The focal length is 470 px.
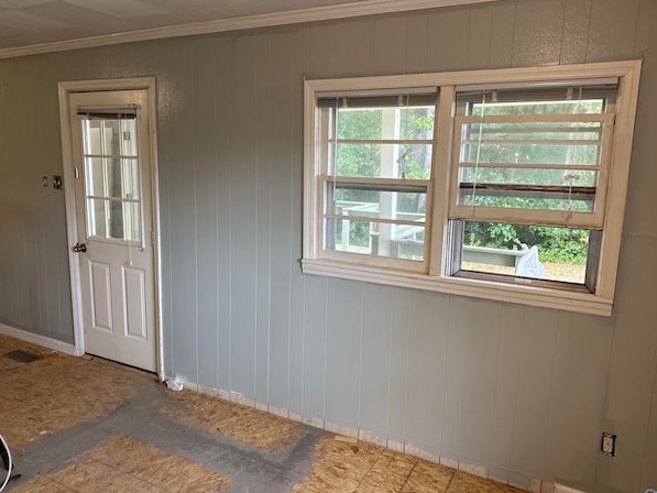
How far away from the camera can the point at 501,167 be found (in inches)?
87.6

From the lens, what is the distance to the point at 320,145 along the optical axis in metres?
2.67

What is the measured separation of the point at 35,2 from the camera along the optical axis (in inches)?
97.2

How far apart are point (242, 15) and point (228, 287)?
63.7 inches

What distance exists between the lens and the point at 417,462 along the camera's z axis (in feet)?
8.43

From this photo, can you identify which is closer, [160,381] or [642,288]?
[642,288]

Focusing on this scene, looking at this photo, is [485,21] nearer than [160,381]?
Yes

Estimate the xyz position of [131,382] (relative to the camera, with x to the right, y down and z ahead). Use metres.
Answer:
(-1.41, 0.98, 3.43)

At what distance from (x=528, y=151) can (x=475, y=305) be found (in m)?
0.78

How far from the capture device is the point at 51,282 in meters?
3.92

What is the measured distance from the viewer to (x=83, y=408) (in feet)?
10.1

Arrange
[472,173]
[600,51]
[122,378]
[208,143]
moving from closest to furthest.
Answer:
[600,51] → [472,173] → [208,143] → [122,378]

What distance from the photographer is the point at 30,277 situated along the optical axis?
4.04 meters

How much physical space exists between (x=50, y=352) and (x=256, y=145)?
2639mm

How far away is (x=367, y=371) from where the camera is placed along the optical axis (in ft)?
8.82

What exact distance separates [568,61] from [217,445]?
8.65 ft

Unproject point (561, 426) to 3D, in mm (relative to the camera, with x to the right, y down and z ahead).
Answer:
(1115, 859, 2249)

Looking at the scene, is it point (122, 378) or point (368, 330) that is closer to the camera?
point (368, 330)

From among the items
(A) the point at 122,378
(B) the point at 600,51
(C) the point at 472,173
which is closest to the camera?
(B) the point at 600,51

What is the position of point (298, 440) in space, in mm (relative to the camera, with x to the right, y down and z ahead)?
(-171, 1124, 2753)

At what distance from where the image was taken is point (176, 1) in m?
2.40

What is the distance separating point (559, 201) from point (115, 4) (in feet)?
8.02

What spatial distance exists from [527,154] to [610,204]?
411 millimetres
